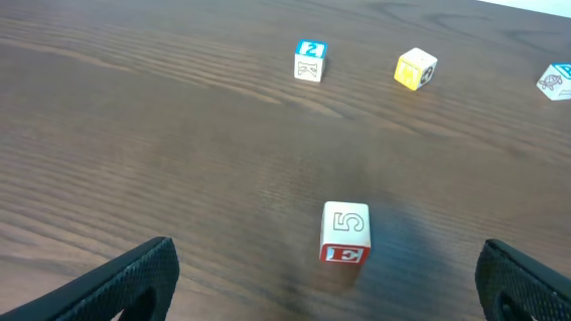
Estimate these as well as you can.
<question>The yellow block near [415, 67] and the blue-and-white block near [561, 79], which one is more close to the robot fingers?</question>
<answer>The yellow block is the closer one.</answer>
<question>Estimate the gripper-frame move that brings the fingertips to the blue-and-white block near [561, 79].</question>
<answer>The gripper should go 25.8 cm right, 2.4 cm down and 27.6 cm forward.</answer>
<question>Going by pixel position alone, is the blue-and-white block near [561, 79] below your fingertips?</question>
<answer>No.</answer>
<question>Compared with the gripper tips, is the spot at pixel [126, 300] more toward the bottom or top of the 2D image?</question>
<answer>The spot at pixel [126, 300] is nearer the bottom of the 2D image than the gripper tips.</answer>
